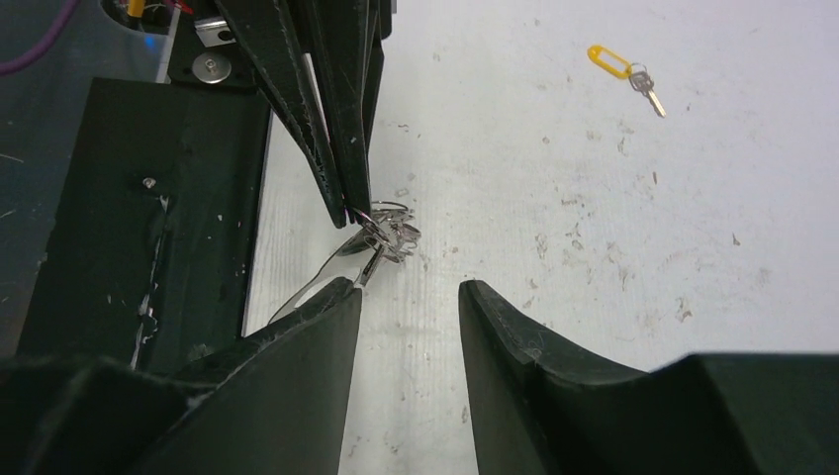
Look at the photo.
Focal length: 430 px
[request] If the picture stays fixed, which way must the frame move to put the silver key at (642,83) in the centre, right or left?
[reply] right
[request] Pushed sideways the short way to the frame's border, which border does the silver key at (642,83) hit, left or right?
[reply] right
